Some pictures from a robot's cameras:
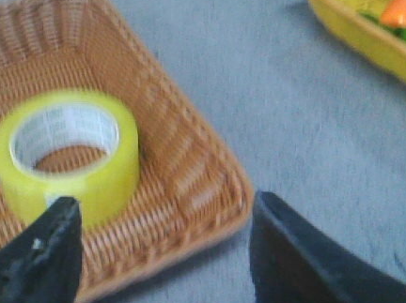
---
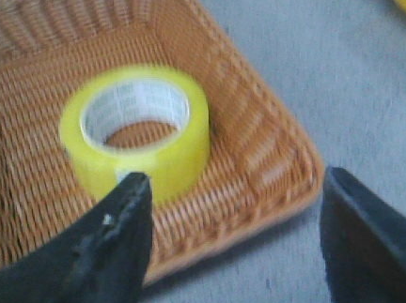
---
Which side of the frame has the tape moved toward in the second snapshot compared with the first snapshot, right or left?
Right.
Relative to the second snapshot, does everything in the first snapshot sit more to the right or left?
Left.
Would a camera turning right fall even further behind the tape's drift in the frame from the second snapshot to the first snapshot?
Yes.
